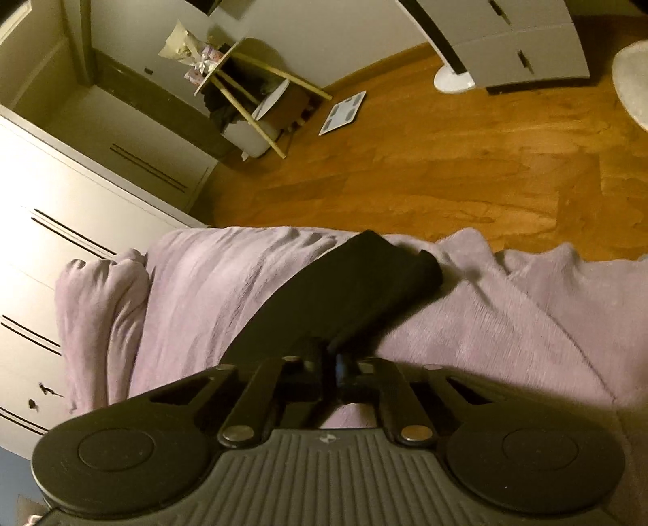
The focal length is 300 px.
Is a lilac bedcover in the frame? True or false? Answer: True
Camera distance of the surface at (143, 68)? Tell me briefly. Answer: Relative to the camera, the surface at (143, 68) sits at a depth of 1.941 m.
